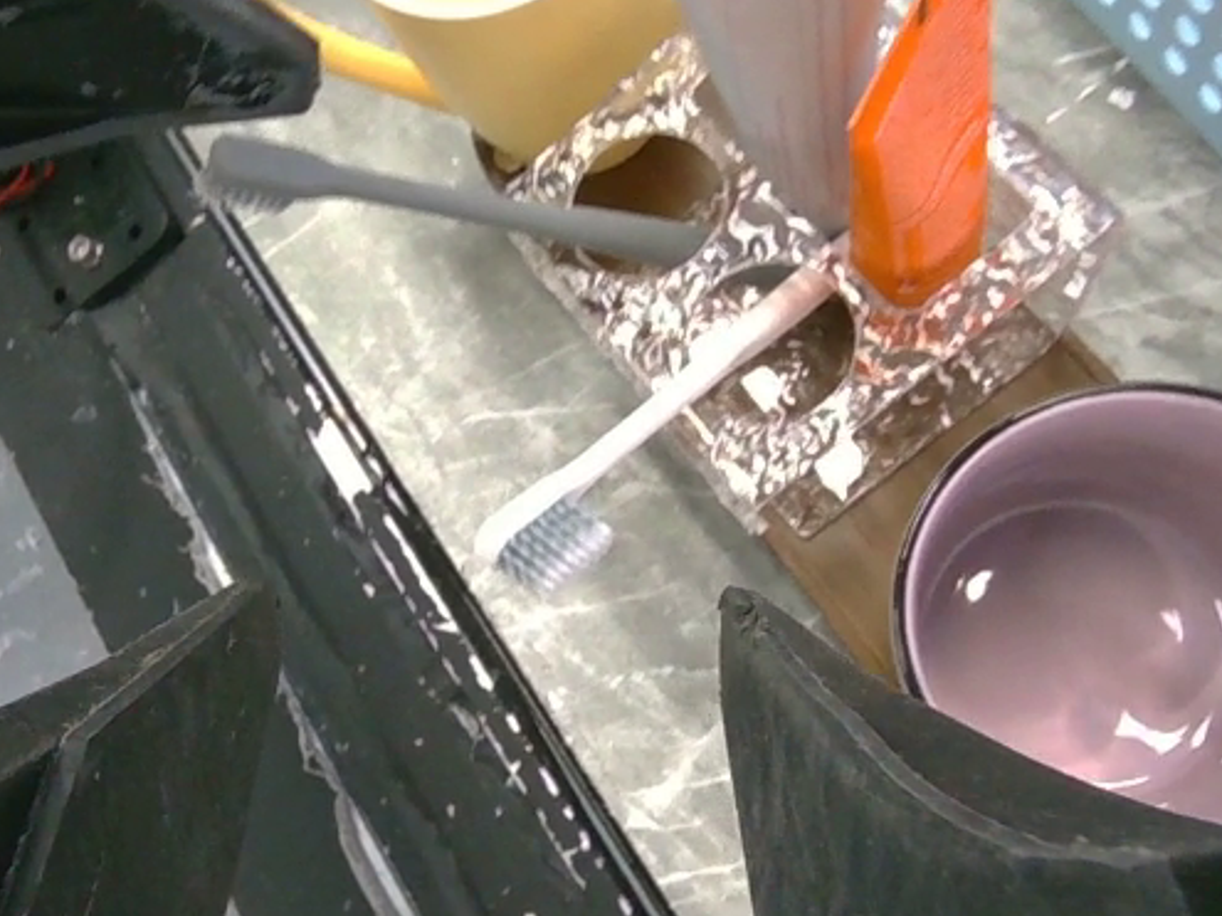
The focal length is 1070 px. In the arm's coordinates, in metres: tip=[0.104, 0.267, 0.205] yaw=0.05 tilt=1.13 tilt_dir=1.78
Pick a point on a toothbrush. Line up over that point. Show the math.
Toothbrush: pixel (262, 174)
Going straight down, the gripper lands at: (720, 672)
Error right in the image ≈ -0.058 m
Error up in the image ≈ 0.088 m
Image right, in the arm's axes = (cos(yaw), sin(yaw)) = (cos(0.05), sin(0.05)) = (0.999, 0.050)
Image up, in the arm's axes = (-sin(yaw), cos(yaw)) = (-0.050, 0.999)
Move = error right × image right + error up × image up = -0.058 × (0.999, 0.050) + 0.088 × (-0.050, 0.999) = (-0.062, 0.085) m
New position = tip + move = (0.104, 0.267) + (-0.062, 0.085) = (0.042, 0.352) m
Length of the move = √((-0.062)² + 0.085²) = 0.105 m
Lined up before the move (within 0.02 m)? 0.105 ≥ 0.02, so no
